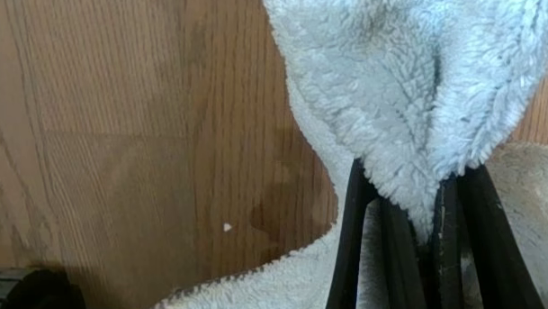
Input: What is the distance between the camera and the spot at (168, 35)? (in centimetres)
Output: ~48.8 cm
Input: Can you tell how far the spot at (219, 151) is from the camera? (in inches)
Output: ~20.2 in
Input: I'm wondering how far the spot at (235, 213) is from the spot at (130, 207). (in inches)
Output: ~3.8 in
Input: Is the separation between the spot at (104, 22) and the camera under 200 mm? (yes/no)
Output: No
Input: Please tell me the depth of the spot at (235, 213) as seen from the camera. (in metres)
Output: ~0.531 m
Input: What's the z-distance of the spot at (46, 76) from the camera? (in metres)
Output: ~0.524 m
